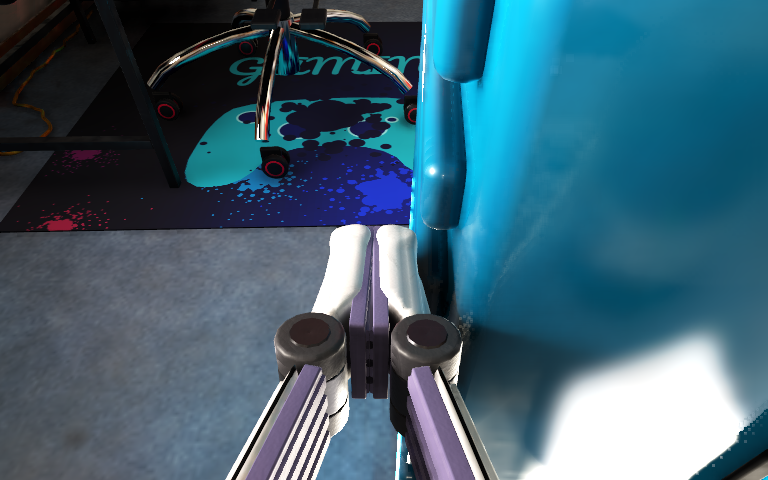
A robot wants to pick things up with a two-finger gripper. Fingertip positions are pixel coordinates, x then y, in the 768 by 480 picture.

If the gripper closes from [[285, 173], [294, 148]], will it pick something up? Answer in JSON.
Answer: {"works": false, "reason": "slips"}

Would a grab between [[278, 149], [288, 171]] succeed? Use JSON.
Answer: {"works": true}

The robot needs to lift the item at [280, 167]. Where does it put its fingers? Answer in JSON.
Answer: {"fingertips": [[255, 159], [294, 160]]}

